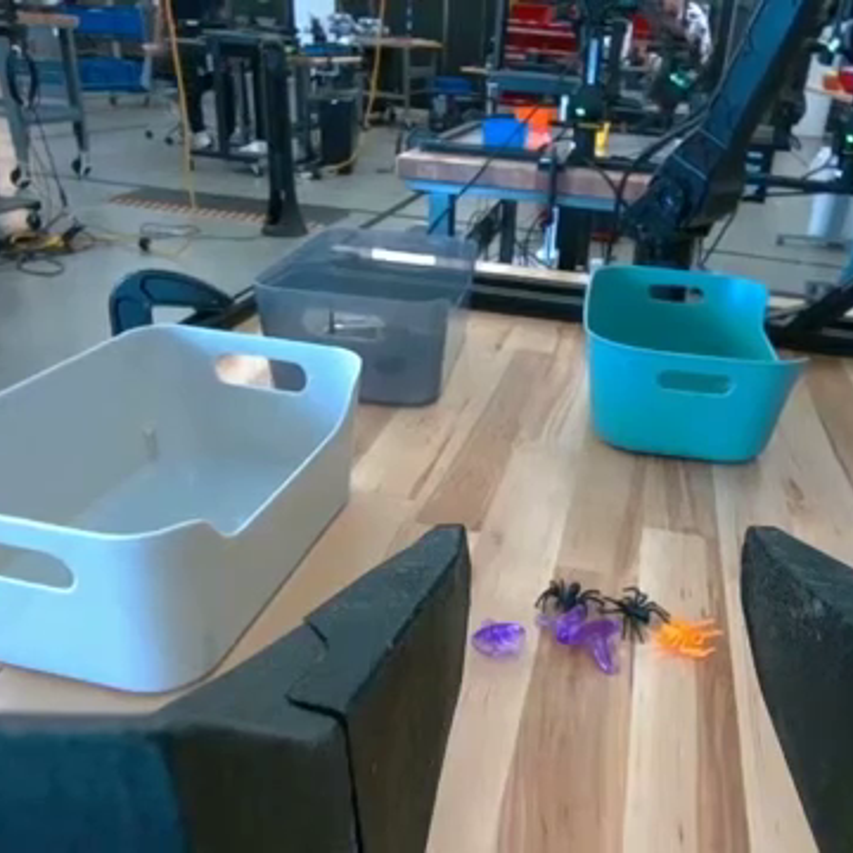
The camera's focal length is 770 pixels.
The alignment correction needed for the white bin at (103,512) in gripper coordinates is 25 centimetres left and 12 centimetres down.
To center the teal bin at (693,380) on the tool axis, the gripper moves 8 centimetres right and 8 centimetres down.
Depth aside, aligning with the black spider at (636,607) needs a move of 3 centimetres right and 15 centimetres down.
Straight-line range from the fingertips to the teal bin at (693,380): 39 centimetres.
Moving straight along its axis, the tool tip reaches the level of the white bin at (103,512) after 27 centimetres.
